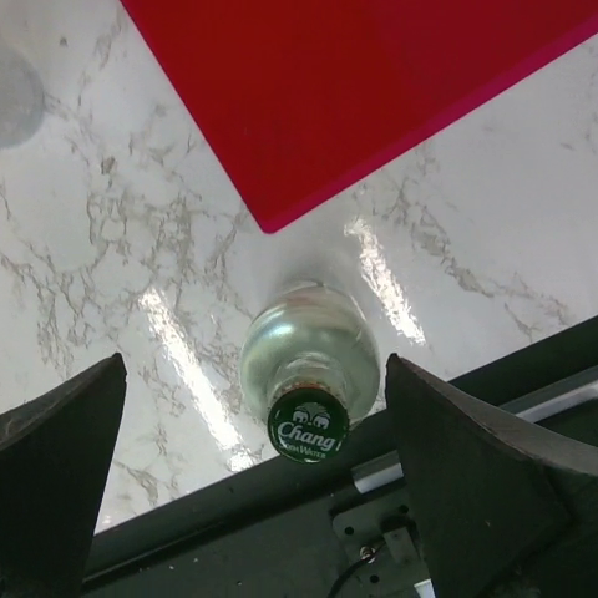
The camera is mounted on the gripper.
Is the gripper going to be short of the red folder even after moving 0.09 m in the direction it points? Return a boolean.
True
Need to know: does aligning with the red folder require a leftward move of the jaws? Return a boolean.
False
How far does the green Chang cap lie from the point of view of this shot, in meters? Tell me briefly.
The estimated depth of the green Chang cap from the camera is 0.157 m.
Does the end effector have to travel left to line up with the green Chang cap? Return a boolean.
False
